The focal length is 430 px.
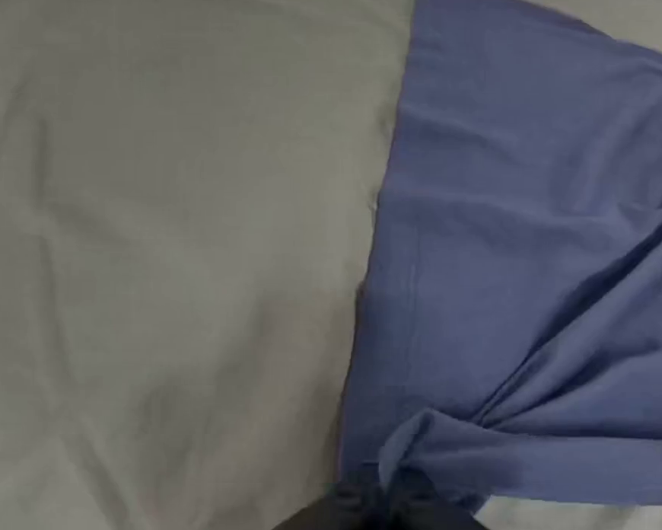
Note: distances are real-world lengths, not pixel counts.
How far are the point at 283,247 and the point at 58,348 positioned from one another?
0.358ft

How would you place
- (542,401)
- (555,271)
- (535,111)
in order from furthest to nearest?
(535,111) → (555,271) → (542,401)

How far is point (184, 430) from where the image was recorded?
0.149m

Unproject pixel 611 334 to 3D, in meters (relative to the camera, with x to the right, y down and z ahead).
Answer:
(0.130, 0.032, 0.170)

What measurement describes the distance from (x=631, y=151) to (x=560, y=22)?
17.3cm

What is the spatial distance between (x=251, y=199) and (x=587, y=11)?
48.1 centimetres

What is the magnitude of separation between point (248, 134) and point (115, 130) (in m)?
0.084

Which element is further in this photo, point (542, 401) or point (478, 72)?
point (478, 72)

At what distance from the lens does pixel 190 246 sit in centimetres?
18.7

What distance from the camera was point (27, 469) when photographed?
5.32 inches

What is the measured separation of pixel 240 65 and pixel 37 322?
7.80 inches

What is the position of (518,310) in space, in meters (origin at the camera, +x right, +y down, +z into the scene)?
(0.084, 0.020, 0.180)

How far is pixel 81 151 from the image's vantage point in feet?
0.730

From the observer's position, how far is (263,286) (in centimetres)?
17.8

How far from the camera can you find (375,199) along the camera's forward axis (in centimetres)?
20.6

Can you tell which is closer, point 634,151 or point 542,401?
point 542,401

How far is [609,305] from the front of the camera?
0.174 meters

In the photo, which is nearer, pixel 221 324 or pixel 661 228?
pixel 221 324

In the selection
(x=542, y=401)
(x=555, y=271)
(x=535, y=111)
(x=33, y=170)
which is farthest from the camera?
(x=535, y=111)

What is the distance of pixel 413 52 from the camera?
11.01 inches

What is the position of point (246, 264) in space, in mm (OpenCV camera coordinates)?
(-36, 0, 183)

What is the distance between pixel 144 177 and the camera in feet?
0.688

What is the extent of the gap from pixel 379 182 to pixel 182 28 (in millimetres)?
227
